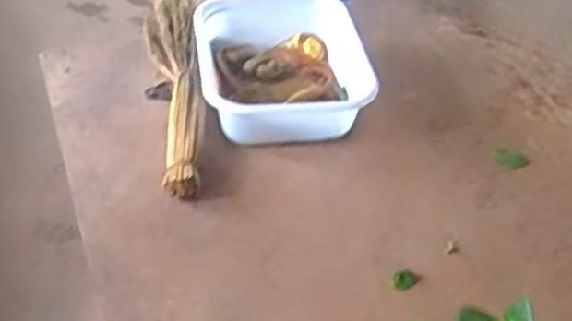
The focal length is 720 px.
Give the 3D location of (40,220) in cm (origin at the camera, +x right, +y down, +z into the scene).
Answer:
(-63.1, 15.5, 183.4)

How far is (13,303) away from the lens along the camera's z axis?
64.56 inches

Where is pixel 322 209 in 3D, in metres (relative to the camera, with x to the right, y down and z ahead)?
(0.047, 0.064, 0.937)

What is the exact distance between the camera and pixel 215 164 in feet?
3.244

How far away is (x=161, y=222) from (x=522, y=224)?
0.456m

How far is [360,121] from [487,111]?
20.1 cm

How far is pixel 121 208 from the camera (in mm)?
914

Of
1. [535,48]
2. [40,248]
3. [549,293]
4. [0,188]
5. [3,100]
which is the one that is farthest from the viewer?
[3,100]

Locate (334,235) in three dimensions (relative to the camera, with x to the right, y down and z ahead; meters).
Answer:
(0.060, 0.093, 0.903)

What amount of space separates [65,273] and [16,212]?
1.034 ft

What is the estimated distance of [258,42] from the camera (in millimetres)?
1158

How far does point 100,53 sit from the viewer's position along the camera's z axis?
45.39 inches

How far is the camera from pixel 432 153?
40.03 inches

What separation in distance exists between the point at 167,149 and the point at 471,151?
0.426 metres

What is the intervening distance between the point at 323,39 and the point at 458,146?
0.930ft

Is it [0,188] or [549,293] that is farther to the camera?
[0,188]

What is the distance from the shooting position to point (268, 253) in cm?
88.3

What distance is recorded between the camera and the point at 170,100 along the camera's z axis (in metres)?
1.075

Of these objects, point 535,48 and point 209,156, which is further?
point 535,48

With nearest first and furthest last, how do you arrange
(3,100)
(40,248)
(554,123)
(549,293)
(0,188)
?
1. (549,293)
2. (554,123)
3. (40,248)
4. (0,188)
5. (3,100)

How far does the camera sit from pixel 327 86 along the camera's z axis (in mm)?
1081

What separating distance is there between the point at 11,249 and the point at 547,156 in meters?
1.298

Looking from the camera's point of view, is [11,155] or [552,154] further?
[11,155]
